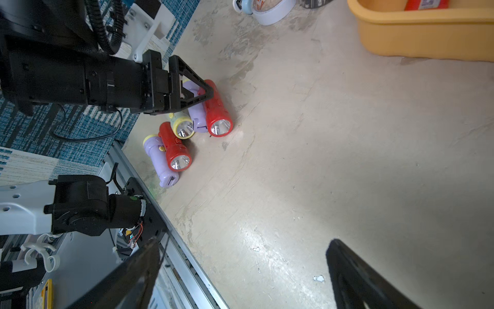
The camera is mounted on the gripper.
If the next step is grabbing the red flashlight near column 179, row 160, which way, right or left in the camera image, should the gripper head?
left
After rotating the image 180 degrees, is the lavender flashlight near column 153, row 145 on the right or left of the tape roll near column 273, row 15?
right
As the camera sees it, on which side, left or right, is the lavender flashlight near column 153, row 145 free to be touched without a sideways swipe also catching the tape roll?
left
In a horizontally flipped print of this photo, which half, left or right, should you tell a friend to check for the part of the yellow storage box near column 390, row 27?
left
